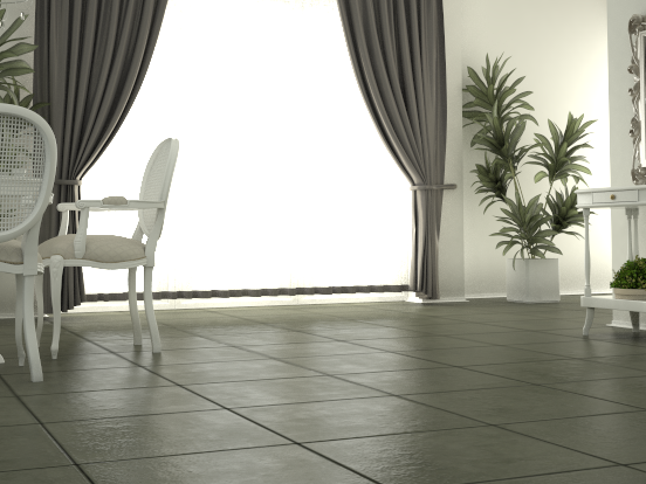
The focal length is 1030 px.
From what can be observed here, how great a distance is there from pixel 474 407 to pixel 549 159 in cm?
550

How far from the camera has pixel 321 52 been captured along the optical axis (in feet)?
26.5

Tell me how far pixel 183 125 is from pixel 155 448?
5.10m

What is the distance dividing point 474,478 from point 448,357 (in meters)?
2.35

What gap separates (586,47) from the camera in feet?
31.1

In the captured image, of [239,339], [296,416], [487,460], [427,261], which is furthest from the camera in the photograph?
[427,261]

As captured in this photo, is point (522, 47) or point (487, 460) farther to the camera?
point (522, 47)

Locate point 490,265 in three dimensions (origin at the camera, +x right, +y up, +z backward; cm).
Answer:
(148, -21, -908)

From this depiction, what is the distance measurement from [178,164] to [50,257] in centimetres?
287

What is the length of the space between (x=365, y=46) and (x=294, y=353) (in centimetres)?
369

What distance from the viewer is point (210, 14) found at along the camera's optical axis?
25.3 ft

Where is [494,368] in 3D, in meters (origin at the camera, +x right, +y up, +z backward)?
(0.71, -0.53, -4.32)

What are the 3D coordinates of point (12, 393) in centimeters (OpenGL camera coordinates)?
(-111, -54, -376)

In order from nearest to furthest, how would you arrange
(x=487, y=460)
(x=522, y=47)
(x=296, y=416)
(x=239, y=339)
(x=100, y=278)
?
(x=487, y=460) → (x=296, y=416) → (x=239, y=339) → (x=100, y=278) → (x=522, y=47)

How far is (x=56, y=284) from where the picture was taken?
15.6ft

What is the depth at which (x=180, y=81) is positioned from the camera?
7578 millimetres

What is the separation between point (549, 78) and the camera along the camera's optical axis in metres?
9.32

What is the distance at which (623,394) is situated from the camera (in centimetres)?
361

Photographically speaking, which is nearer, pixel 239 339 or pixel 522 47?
pixel 239 339

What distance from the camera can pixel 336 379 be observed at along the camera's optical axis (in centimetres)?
405

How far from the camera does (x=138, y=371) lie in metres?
4.34

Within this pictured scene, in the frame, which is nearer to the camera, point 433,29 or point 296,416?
point 296,416

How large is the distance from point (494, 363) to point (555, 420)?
138cm
